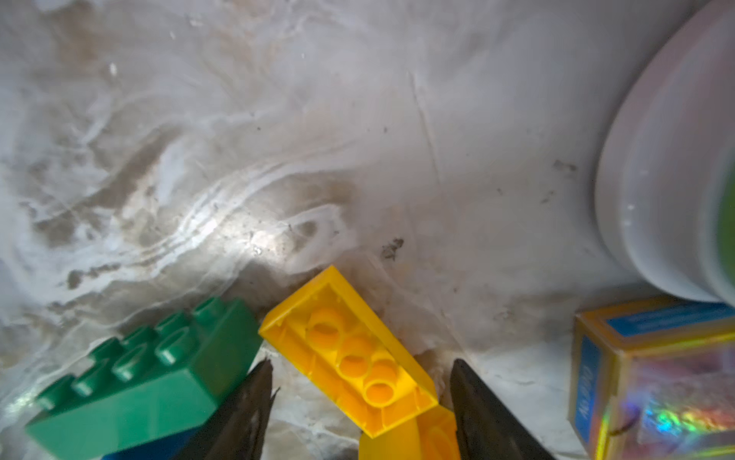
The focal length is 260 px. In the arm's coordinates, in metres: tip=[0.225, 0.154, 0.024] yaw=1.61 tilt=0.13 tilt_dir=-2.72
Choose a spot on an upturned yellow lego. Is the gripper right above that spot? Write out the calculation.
Upturned yellow lego: at (349, 350)
Going straight down, the gripper lands at: (359, 375)
Gap right in the image ~ -0.004 m
Gap up in the image ~ 0.010 m
Image right, in the arm's axes = (cos(yaw), sin(yaw)) = (cos(1.61), sin(1.61)) = (-0.039, 0.999)
Image up, in the arm's axes = (-sin(yaw), cos(yaw)) = (-0.999, -0.039)
Move = gap right * image right + gap up * image up = -0.004 * (-0.039, 0.999) + 0.010 * (-0.999, -0.039) = (-0.010, -0.004) m
Goal = tip + move = (0.225, 0.154) + (-0.010, -0.004) = (0.215, 0.150) m
Length of the move = sqrt((-0.010)**2 + (-0.004)**2) = 0.011 m
Lined up (within 0.02 m)? 0.011 < 0.02, so yes
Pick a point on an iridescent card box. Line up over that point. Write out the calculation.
Iridescent card box: at (655, 382)
Going straight down, the gripper lands at: (359, 375)
Gap right in the image ~ 0.097 m
Gap up in the image ~ 0.006 m (measured in the arm's xy plane; from this camera angle, the point appears below the landing spot)
Image right, in the arm's axes = (cos(yaw), sin(yaw)) = (cos(1.61), sin(1.61)) = (-0.039, 0.999)
Image up, in the arm's axes = (-sin(yaw), cos(yaw)) = (-0.999, -0.039)
Move = gap right * image right + gap up * image up = 0.097 * (-0.039, 0.999) + 0.006 * (-0.999, -0.039) = (-0.010, 0.097) m
Goal = tip + move = (0.225, 0.154) + (-0.010, 0.097) = (0.215, 0.251) m
Length of the move = sqrt((-0.010)**2 + 0.097**2) = 0.098 m
Already lined up (within 0.02 m)? 0.098 >= 0.02, so no
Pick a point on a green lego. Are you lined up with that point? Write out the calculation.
Green lego: at (151, 374)
Going straight down, the gripper lands at: (359, 375)
Gap right in the image ~ -0.058 m
Gap up in the image ~ 0.017 m
Image right, in the arm's axes = (cos(yaw), sin(yaw)) = (cos(1.61), sin(1.61)) = (-0.039, 0.999)
Image up, in the arm's axes = (-sin(yaw), cos(yaw)) = (-0.999, -0.039)
Move = gap right * image right + gap up * image up = -0.058 * (-0.039, 0.999) + 0.017 * (-0.999, -0.039) = (-0.015, -0.059) m
Goal = tip + move = (0.225, 0.154) + (-0.015, -0.059) = (0.210, 0.095) m
Length of the move = sqrt((-0.015)**2 + (-0.059)**2) = 0.061 m
Lined up (within 0.02 m)? 0.061 >= 0.02, so no
